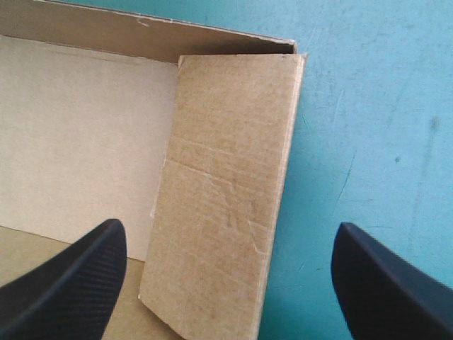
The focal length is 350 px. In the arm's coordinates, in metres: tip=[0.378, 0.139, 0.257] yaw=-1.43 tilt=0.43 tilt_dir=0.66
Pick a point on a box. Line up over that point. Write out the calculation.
Box: pixel (93, 79)
Spot straight below the gripper: (254, 216)
Gap right in the picture ≈ -0.160 m
Gap up in the picture ≈ 0.097 m
Picture right, in the arm's axes = (cos(yaw), sin(yaw)) = (cos(-1.43), sin(-1.43)) = (0.140, -0.990)
Picture up, in the arm's axes = (-sin(yaw), cos(yaw)) = (0.990, 0.140)
Move = gap right × picture right + gap up × picture up = -0.160 × (0.140, -0.990) + 0.097 × (0.990, 0.140) = (0.074, 0.172) m
Target = tip + move = (0.378, 0.139) + (0.074, 0.172) = (0.452, 0.311) m
Distance to move = √(0.074² + 0.172²) = 0.187 m
Already lined up (within 0.02 m)? 0.187 ≥ 0.02, so no
